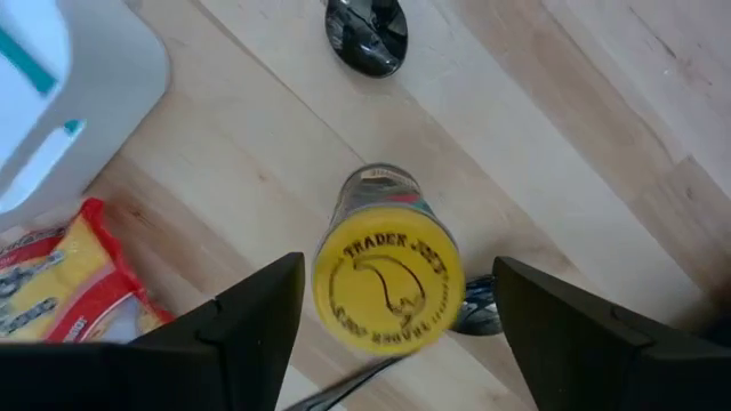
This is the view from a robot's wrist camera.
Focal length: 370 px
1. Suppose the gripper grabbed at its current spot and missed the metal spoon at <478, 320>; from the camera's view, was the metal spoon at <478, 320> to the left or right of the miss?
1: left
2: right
2: right
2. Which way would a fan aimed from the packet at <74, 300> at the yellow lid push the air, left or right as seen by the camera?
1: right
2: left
1: right
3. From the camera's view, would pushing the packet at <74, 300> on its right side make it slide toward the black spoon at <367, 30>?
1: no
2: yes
1: no
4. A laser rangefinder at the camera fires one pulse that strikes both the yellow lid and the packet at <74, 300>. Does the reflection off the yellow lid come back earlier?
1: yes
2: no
1: yes
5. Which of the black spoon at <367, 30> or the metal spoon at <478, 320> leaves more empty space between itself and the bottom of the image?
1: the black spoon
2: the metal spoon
1: the black spoon
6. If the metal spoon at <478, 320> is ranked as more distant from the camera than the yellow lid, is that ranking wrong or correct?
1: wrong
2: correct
2: correct
